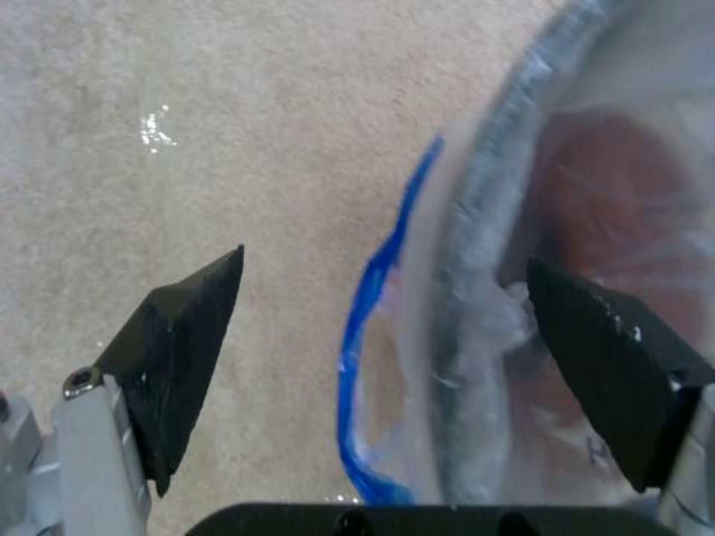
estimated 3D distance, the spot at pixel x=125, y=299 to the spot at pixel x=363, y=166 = 10.4 inches
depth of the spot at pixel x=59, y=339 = 14.1 inches
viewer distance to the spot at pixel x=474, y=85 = 14.9 inches
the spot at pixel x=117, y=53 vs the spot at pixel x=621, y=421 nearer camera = the spot at pixel x=621, y=421
